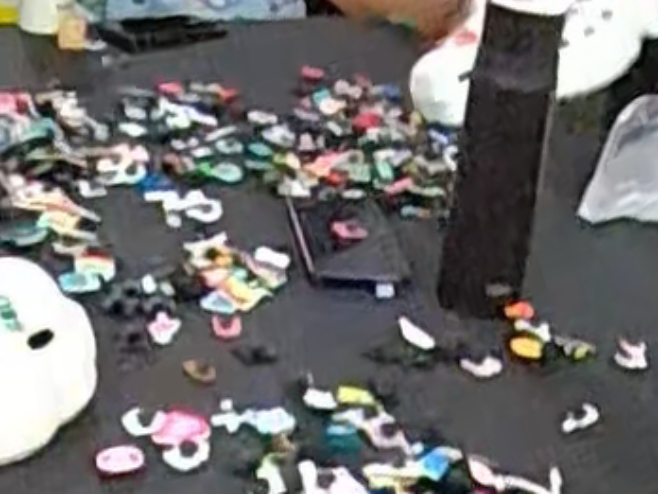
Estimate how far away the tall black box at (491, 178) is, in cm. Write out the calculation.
Endpoints: (525, 8), (473, 317)
Actual span ≈ 23.2 cm
Apparent span = √((525 - 473)² + (317 - 8)²) = 313 px
Focal length ≈ 1290 px
Distance = focal length × actual span / apparent span = 1290 × 23.2 / 313 = 95.6 cm
